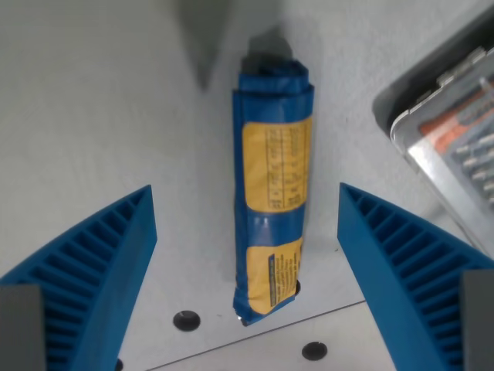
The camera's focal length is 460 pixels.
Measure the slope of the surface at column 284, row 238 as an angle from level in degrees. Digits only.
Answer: 13
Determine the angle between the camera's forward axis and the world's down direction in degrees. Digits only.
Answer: 27
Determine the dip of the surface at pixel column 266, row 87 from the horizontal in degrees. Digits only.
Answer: 26
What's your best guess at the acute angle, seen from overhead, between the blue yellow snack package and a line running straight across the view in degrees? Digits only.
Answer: 89
